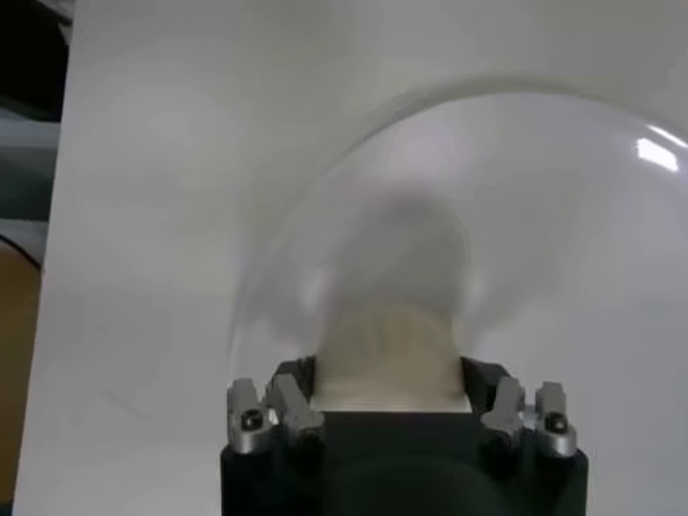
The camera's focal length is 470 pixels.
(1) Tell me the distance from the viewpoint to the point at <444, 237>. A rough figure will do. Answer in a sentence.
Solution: It's roughly 26 cm from the lens.
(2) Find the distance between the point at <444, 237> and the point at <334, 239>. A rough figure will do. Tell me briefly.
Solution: Roughly 6 cm in a straight line.
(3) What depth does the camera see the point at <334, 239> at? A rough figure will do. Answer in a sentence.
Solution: Its depth is about 25 cm.
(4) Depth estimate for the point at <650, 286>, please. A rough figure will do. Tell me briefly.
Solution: Looks like 25 cm.
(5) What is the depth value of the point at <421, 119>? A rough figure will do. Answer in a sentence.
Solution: I'd estimate 25 cm.
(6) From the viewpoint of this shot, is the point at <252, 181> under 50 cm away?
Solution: yes
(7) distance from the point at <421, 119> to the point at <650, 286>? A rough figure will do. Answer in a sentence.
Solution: That's roughly 16 cm.
